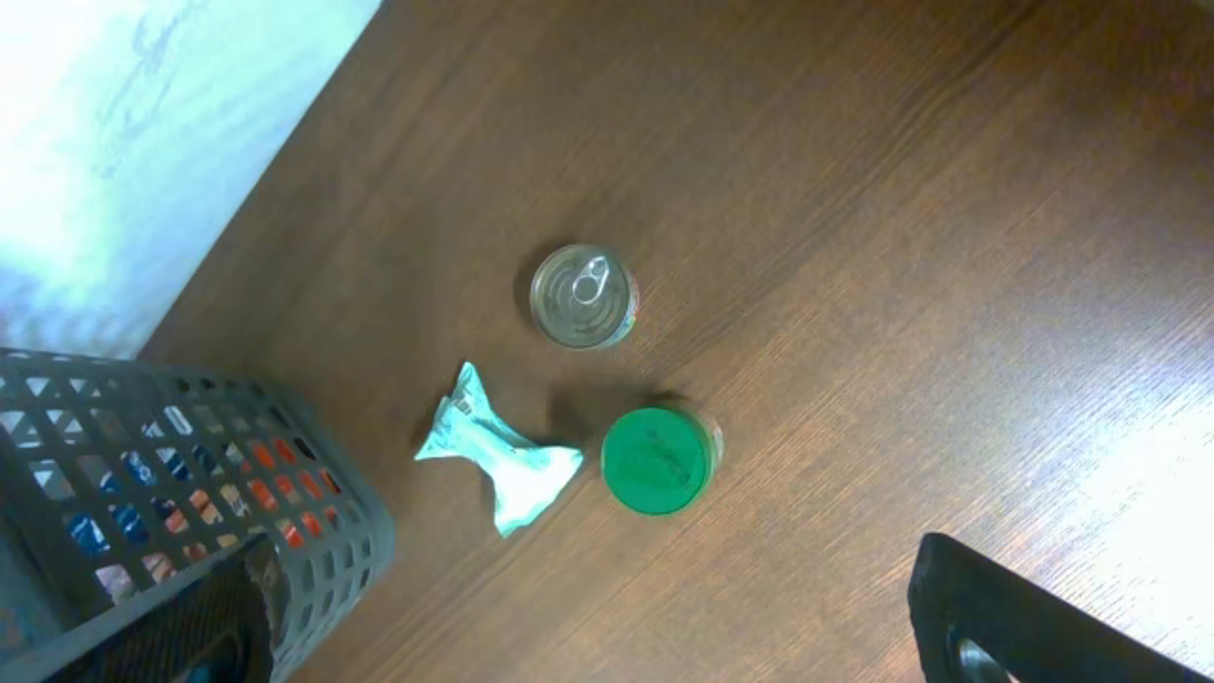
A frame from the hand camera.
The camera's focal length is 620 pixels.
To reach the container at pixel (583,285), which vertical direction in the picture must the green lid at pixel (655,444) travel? up
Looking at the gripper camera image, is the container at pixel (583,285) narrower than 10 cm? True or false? true
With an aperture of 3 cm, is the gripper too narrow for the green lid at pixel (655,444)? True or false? true
